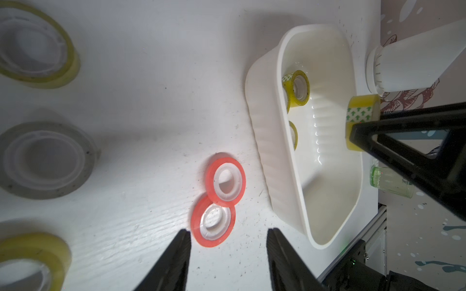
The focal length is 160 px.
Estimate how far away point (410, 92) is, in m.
0.488
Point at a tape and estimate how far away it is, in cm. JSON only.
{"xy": [295, 81], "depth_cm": 24.6}
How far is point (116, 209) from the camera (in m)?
0.137
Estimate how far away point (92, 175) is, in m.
0.128
